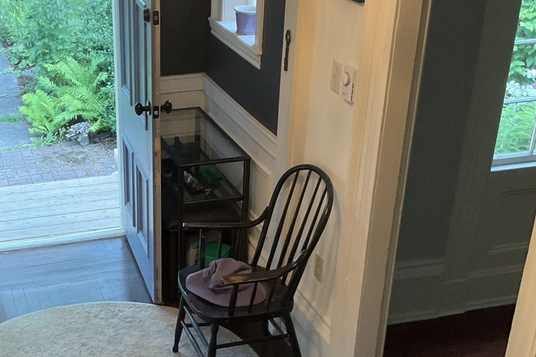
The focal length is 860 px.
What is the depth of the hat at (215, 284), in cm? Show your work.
Endpoints: (186, 288), (267, 286)
True size ≈ 33.3 cm
Size in pixels = √((267 - 186)² + (288 - 286)²) = 81 px
Depth = focal length · true size / size in pixels = 860 · 33.3 / 81 = 353.6 cm
